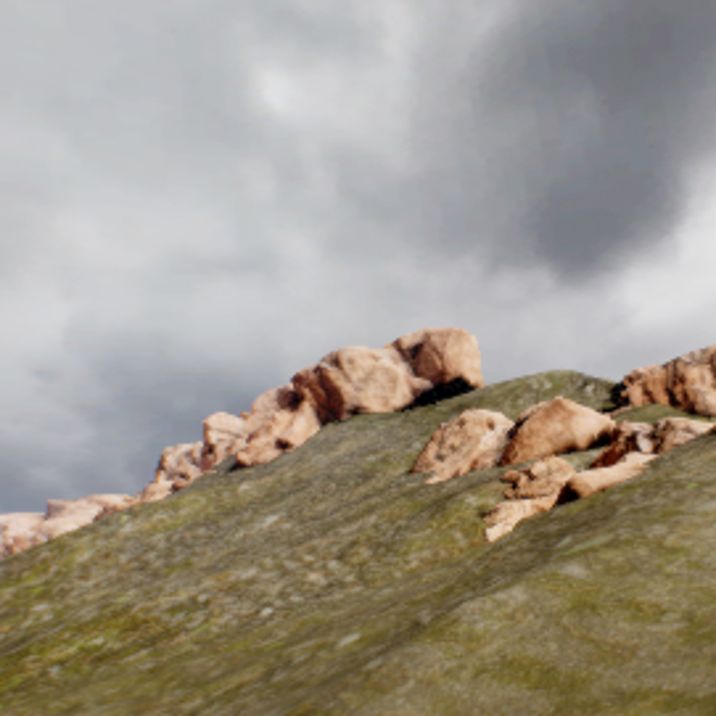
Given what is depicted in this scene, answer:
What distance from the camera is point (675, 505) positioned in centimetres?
2331

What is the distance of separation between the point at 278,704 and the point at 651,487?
14151 millimetres

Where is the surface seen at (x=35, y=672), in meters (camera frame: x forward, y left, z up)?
(45.30, 15.37, -15.95)

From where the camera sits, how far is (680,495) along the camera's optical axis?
24653 mm

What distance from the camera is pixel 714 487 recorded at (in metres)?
24.6

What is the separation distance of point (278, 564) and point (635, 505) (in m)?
35.3

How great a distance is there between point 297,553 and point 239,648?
24572 millimetres

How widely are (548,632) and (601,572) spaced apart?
349 cm

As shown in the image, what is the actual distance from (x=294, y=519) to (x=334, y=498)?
5249 mm

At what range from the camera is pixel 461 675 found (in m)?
14.5

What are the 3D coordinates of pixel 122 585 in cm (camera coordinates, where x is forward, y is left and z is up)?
(7281, 1809, -1889)

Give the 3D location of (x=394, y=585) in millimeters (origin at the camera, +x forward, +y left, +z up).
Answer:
(41911, -2087, -11523)

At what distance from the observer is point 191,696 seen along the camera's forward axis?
27207 millimetres

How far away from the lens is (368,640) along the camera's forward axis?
24.6 meters

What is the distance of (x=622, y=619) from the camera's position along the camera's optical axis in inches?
603

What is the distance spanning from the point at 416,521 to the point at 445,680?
41.0 m

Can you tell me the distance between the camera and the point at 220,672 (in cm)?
2947

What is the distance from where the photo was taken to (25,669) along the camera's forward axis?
46269 mm
